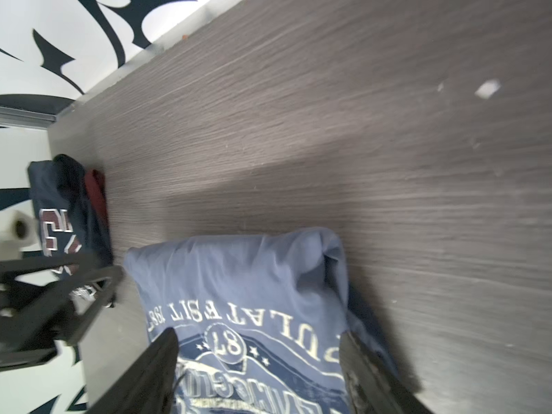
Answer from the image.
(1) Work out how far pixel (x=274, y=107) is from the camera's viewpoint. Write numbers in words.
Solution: Nineteen centimetres
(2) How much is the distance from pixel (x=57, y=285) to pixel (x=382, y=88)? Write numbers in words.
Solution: Twenty-eight centimetres
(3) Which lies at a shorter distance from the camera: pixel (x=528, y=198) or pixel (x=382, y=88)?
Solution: Pixel (x=528, y=198)
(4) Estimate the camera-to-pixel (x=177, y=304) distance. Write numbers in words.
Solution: Twenty centimetres
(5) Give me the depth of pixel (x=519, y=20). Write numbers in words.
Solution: Twelve centimetres
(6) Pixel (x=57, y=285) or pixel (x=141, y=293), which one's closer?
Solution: Pixel (x=57, y=285)
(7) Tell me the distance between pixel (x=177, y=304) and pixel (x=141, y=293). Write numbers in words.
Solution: Six centimetres
